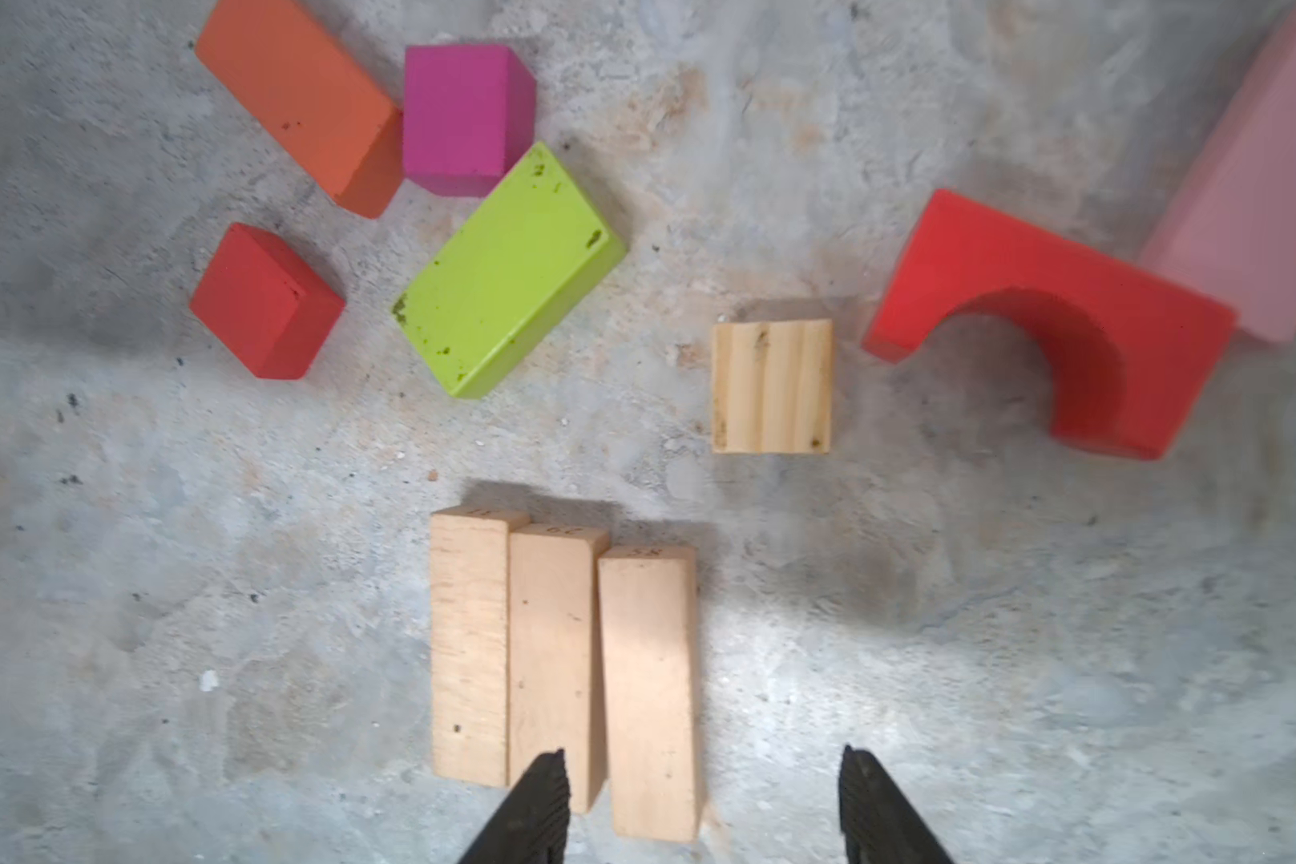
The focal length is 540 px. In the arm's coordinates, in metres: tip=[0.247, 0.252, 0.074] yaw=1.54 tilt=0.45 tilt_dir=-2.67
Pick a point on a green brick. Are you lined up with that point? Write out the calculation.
Green brick: at (534, 249)
Where the gripper would land: (745, 645)
Gap right in the image ≈ -0.053 m
Gap up in the image ≈ 0.100 m
Image right, in the arm's axes = (cos(yaw), sin(yaw)) = (cos(1.54), sin(1.54)) = (0.031, 1.000)
Image up, in the arm's axes = (-sin(yaw), cos(yaw)) = (-1.000, 0.031)
Move = gap right * image right + gap up * image up = -0.053 * (0.031, 1.000) + 0.100 * (-1.000, 0.031) = (-0.102, -0.050) m
New position = tip + move = (0.247, 0.252) + (-0.102, -0.050) = (0.145, 0.202) m
Distance to move = sqrt((-0.102)^2 + (-0.050)^2) = 0.114 m
Lined up (within 0.02 m)? 0.114 >= 0.02, so no
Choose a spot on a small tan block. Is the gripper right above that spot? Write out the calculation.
Small tan block: at (769, 356)
Where the gripper would land: (745, 645)
Gap right in the image ≈ 0.008 m
Gap up in the image ≈ 0.074 m
Image right, in the arm's axes = (cos(yaw), sin(yaw)) = (cos(1.54), sin(1.54)) = (0.031, 1.000)
Image up, in the arm's axes = (-sin(yaw), cos(yaw)) = (-1.000, 0.031)
Move = gap right * image right + gap up * image up = 0.008 * (0.031, 1.000) + 0.074 * (-1.000, 0.031) = (-0.074, 0.010) m
New position = tip + move = (0.247, 0.252) + (-0.074, 0.010) = (0.173, 0.262) m
Distance to move = sqrt((-0.074)^2 + 0.010^2) = 0.075 m
Lined up (within 0.02 m)? 0.075 >= 0.02, so no
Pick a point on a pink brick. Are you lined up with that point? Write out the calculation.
Pink brick: at (1282, 175)
Where the gripper would land: (745, 645)
Gap right in the image ≈ 0.111 m
Gap up in the image ≈ 0.105 m
Image right, in the arm's axes = (cos(yaw), sin(yaw)) = (cos(1.54), sin(1.54)) = (0.031, 1.000)
Image up, in the arm's axes = (-sin(yaw), cos(yaw)) = (-1.000, 0.031)
Move = gap right * image right + gap up * image up = 0.111 * (0.031, 1.000) + 0.105 * (-1.000, 0.031) = (-0.102, 0.114) m
New position = tip + move = (0.247, 0.252) + (-0.102, 0.114) = (0.145, 0.366) m
Distance to move = sqrt((-0.102)^2 + 0.114^2) = 0.153 m
Lined up (within 0.02 m)? 0.153 >= 0.02, so no
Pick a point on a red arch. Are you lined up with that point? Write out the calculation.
Red arch: at (1132, 336)
Where the gripper would land: (745, 645)
Gap right in the image ≈ 0.079 m
Gap up in the image ≈ 0.074 m
Image right, in the arm's axes = (cos(yaw), sin(yaw)) = (cos(1.54), sin(1.54)) = (0.031, 1.000)
Image up, in the arm's axes = (-sin(yaw), cos(yaw)) = (-1.000, 0.031)
Move = gap right * image right + gap up * image up = 0.079 * (0.031, 1.000) + 0.074 * (-1.000, 0.031) = (-0.072, 0.081) m
New position = tip + move = (0.247, 0.252) + (-0.072, 0.081) = (0.175, 0.333) m
Distance to move = sqrt((-0.072)^2 + 0.081^2) = 0.108 m
Lined up (within 0.02 m)? 0.108 >= 0.02, so no
